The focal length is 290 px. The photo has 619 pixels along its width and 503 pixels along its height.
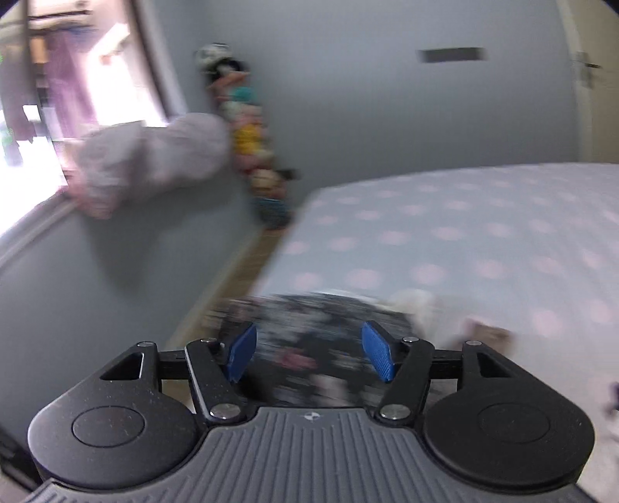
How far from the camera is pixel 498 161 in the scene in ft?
5.110

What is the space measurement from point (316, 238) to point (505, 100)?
64.89 inches

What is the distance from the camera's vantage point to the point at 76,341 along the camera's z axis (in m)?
0.797

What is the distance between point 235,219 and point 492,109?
188.7 centimetres

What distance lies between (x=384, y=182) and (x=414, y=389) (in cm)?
113.0

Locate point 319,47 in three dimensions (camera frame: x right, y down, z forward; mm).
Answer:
(58, -1370, 1486)

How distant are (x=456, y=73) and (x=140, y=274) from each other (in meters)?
2.112

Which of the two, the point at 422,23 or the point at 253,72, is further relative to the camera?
the point at 253,72

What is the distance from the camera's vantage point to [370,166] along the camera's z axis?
1.874 meters

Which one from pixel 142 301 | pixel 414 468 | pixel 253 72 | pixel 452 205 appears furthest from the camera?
pixel 253 72

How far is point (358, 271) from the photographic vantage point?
68.8cm

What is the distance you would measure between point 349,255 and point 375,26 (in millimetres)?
1589

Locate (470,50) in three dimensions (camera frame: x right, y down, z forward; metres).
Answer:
(1.011, -1.315, 1.241)

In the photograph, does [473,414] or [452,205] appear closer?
[473,414]

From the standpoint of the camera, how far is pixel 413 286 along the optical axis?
1.937 feet

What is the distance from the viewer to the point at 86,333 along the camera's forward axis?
2.796 feet

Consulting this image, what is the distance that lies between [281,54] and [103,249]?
1.597 m

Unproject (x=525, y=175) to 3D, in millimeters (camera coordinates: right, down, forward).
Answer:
(885, -346, 898)

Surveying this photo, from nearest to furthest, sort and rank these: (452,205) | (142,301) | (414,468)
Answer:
1. (414,468)
2. (452,205)
3. (142,301)

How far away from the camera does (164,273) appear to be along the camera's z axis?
1.283 meters

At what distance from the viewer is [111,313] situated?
979 mm

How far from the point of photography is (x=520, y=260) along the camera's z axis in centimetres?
55.0

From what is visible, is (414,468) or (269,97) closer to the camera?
(414,468)
